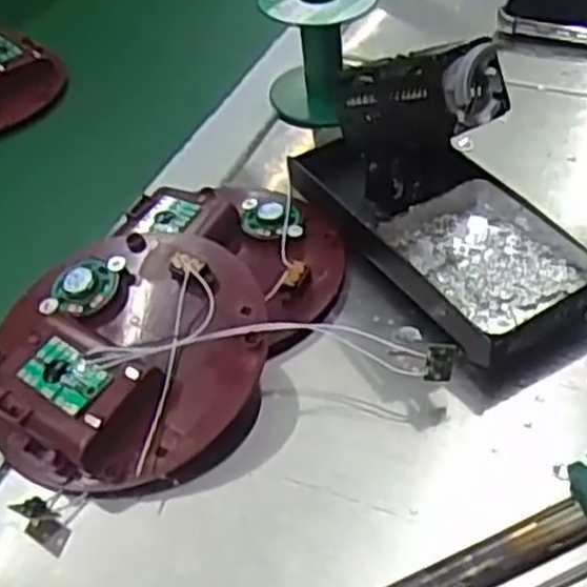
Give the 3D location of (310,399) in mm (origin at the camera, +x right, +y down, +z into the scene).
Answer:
(9, 50, 396)

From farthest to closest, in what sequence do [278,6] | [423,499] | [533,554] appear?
[278,6], [423,499], [533,554]

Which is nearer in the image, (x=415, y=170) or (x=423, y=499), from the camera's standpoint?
(x=423, y=499)

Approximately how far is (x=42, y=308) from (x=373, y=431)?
156 millimetres

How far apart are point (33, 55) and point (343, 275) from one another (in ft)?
0.946

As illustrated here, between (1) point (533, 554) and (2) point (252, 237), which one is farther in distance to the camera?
(2) point (252, 237)

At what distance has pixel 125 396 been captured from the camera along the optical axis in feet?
1.114

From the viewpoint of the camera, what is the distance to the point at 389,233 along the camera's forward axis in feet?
1.360

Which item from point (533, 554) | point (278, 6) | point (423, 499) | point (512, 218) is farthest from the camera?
point (278, 6)

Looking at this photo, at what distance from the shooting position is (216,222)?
16.90 inches

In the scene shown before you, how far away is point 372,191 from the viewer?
17.36 inches

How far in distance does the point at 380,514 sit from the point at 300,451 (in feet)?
0.146

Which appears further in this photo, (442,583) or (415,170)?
(415,170)

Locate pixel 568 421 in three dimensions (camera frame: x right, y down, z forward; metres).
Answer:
(0.116, 0.054, 0.338)

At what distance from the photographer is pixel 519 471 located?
1.060 feet

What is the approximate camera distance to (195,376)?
35.1 cm

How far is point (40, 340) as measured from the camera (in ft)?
1.194

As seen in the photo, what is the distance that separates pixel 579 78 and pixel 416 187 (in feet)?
0.609

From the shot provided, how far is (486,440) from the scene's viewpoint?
334 mm

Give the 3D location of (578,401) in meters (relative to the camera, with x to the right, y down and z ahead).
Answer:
(0.122, 0.046, 0.345)

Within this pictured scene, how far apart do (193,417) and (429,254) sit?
0.139 meters

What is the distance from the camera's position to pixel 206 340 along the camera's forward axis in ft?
1.167
